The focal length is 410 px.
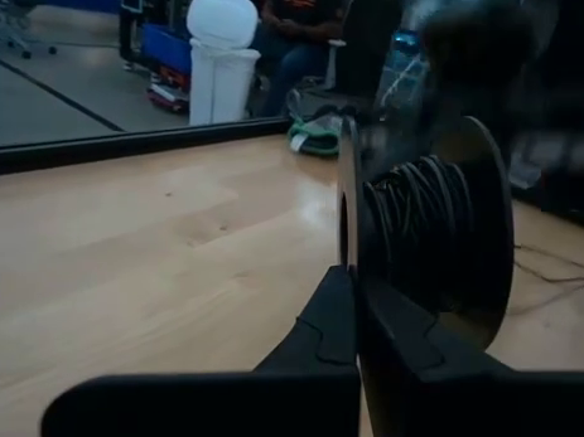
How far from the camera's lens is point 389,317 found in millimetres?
77

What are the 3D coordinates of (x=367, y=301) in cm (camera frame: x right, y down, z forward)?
(1.6, 1.8, 8.5)

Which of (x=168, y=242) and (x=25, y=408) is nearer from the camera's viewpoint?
(x=25, y=408)

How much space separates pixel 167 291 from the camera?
264 millimetres

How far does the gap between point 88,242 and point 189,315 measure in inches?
3.98

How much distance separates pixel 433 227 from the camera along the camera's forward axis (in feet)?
0.409

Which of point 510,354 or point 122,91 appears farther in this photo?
point 122,91

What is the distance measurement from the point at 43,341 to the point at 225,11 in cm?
271.9

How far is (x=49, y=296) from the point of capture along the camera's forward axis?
24.3cm

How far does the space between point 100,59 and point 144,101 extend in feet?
4.144

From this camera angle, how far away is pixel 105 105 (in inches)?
122.02

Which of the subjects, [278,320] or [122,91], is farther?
[122,91]

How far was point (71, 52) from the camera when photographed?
4.195 meters

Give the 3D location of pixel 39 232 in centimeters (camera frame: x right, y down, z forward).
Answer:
(-17.4, 1.0, 29.4)

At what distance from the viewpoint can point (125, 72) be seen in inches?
157.68

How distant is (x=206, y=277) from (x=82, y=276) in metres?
0.075

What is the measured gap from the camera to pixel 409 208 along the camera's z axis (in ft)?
0.417
